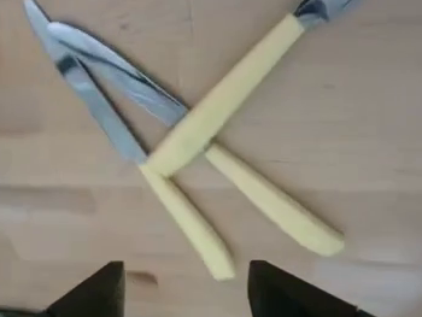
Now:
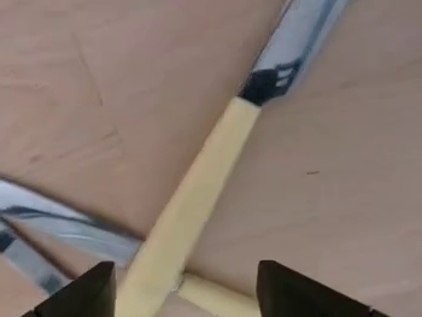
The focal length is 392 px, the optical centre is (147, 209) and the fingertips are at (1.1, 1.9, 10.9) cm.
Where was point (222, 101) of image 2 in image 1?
[280, 14]
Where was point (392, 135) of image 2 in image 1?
[399, 72]
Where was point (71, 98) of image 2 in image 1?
out of view
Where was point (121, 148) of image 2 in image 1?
[191, 33]
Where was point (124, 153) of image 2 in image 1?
[193, 38]
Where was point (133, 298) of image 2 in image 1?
[171, 151]
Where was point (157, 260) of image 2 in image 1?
[195, 128]
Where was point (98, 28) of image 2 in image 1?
out of view
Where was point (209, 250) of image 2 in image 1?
[237, 126]
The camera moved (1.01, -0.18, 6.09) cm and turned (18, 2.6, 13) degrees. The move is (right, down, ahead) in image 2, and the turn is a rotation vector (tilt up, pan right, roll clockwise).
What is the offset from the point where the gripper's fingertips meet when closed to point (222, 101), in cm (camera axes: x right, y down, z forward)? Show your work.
Match in image 1: (280, 14)
Lens distortion: small, but the shift is too small to rely on once the turn is undone
Depth by eye ≈ 14.2 cm
Right of the camera = (x − centre x) × depth ÷ focal length = (222 − 147) × 14.2 ÷ 392 = 2.7 cm
Down from the camera = (y − centre y) × depth ÷ focal length = (101 − 209) × 14.2 ÷ 392 = -3.9 cm
From the fingertips = (right, down, depth) − fingertips = (2.7, -3.9, 14.2) − (1.1, 1.9, 10.9) = (1.6, -5.8, 3.3) cm
Between the fingers? no
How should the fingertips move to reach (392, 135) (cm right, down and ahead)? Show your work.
Match in image 1: (399, 72)
Lens distortion: small
With the camera's turn undone = (399, 72) rotated by (-18, -2.6, -13) degrees = (337, 156)
Shift in x = 337 − 392 = -55 px
Pixels from centre = 337 − 147 = 190 px
Depth = (focal length × move right − pixels from centre × move ahead) ÷ shift = (392 × 1.01 − 190 × 6.09) ÷ (-55) = (395.92 − 1157.1) ÷ (-55) = -761.18 ÷ (-55) = 13.8 cm
Right of the camera = (x − centre x) × depth ÷ focal length = (392 − 147) × 13.8 ÷ 392 = 8.6 cm
Down from the camera = (y − centre y) × depth ÷ focal length = (135 − 209) × 13.8 ÷ 392 = -2.6 cm
From the fingertips = (right, down, depth) − fingertips = (8.6, -2.6, 13.8) − (1.1, 1.9, 10.9) = (7.5, -4.5, 2.9) cm
Between the fingers? no
